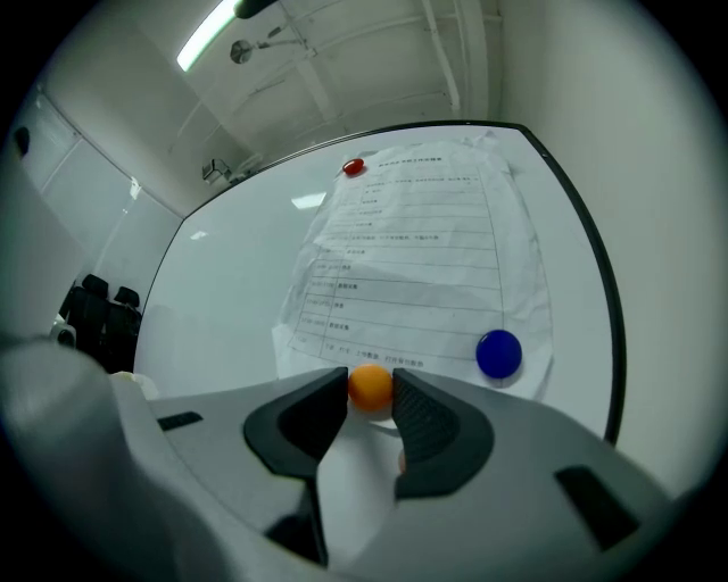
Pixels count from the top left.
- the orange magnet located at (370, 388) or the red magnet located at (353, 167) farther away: the red magnet
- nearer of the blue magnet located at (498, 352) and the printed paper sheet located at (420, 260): the blue magnet
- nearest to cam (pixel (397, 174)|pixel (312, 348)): pixel (312, 348)
